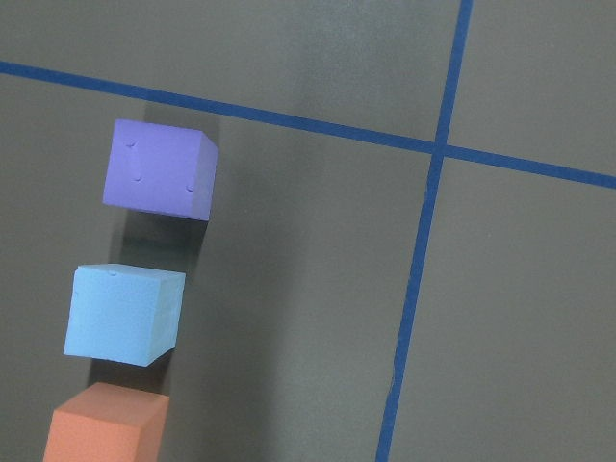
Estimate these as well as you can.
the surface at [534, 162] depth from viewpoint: 37 cm
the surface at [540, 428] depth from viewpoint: 36 cm
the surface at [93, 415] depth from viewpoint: 30 cm
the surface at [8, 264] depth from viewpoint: 37 cm
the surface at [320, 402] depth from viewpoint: 36 cm
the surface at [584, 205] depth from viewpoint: 37 cm
